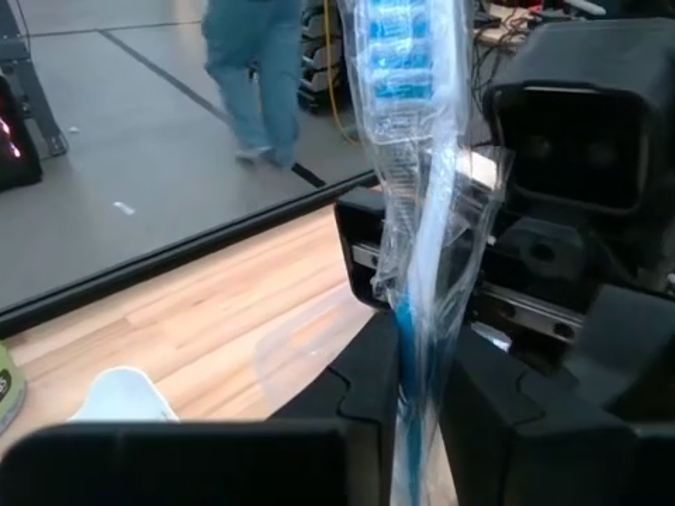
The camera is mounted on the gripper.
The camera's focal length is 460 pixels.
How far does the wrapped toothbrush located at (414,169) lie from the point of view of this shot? around 9.4 cm
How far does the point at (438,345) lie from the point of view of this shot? around 8.9 cm
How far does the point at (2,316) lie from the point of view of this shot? around 43.5 cm
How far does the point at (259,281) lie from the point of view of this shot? around 50.7 cm
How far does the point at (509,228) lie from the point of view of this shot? around 15.7 cm
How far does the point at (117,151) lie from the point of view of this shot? around 256.8 cm
